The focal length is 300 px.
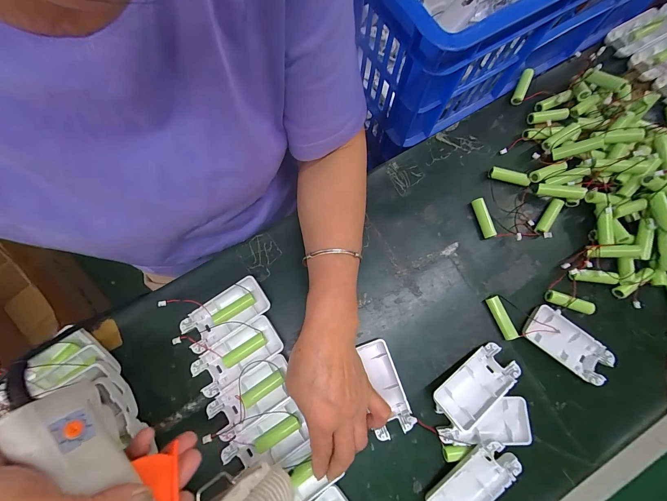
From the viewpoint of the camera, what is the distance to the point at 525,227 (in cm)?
37.5

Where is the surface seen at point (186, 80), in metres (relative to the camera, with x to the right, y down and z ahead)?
(-0.093, -0.107, 0.190)

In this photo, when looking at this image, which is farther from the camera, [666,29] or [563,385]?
[666,29]

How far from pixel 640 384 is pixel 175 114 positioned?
533mm

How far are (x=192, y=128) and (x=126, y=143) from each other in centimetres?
4.3

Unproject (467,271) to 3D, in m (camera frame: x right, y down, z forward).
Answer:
(0.161, 0.025, 0.360)

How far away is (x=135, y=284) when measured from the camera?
112.3cm

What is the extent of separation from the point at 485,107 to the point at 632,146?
178mm

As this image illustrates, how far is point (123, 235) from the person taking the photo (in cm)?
25.0

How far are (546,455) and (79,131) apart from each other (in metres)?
0.50

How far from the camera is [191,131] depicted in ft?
0.70

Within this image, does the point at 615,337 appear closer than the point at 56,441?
No

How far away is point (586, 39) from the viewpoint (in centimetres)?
42.8

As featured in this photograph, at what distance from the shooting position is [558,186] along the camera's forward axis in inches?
14.98

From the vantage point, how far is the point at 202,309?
332 millimetres

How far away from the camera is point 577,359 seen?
0.34 meters

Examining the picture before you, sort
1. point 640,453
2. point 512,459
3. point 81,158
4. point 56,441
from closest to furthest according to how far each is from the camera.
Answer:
point 56,441, point 81,158, point 512,459, point 640,453

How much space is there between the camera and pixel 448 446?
0.31 m

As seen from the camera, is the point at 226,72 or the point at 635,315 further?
the point at 635,315

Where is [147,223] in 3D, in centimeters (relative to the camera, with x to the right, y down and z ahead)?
(-15.4, -2.2, 24.8)

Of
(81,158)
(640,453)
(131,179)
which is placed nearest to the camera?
(81,158)

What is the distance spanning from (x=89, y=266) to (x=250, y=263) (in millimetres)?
1076

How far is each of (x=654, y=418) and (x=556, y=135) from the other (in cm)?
34.5
